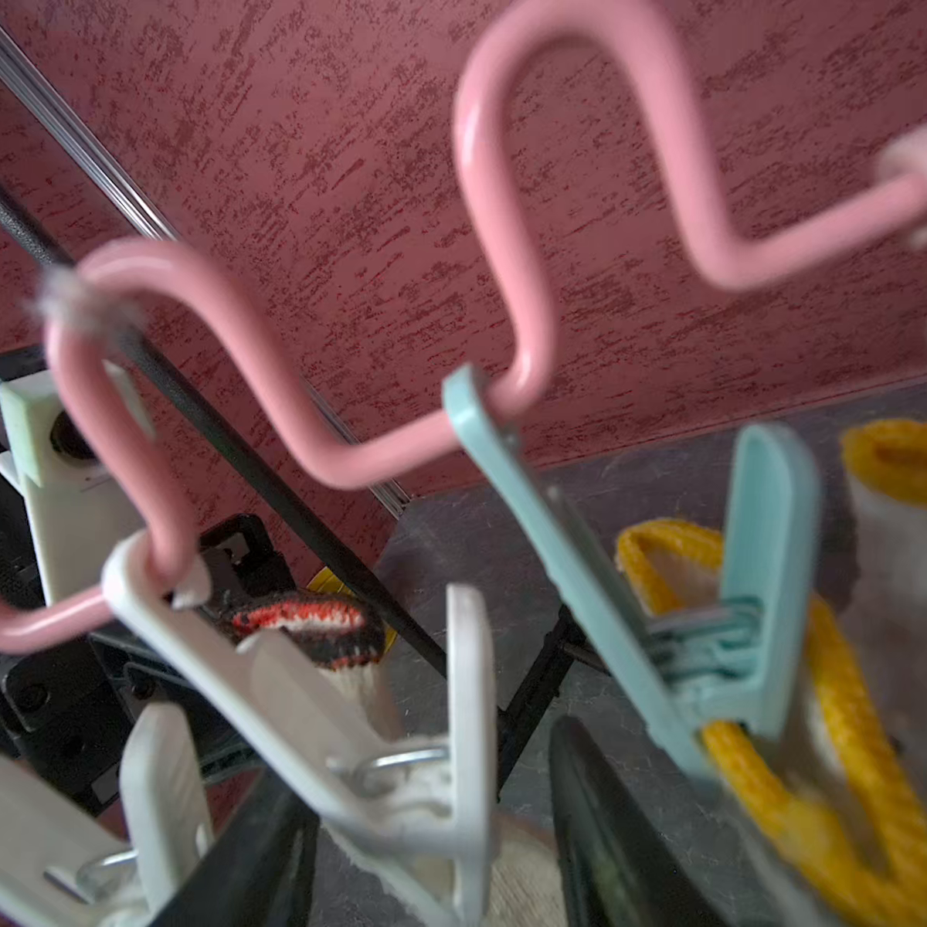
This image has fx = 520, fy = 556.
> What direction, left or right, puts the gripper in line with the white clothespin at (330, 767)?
Left!
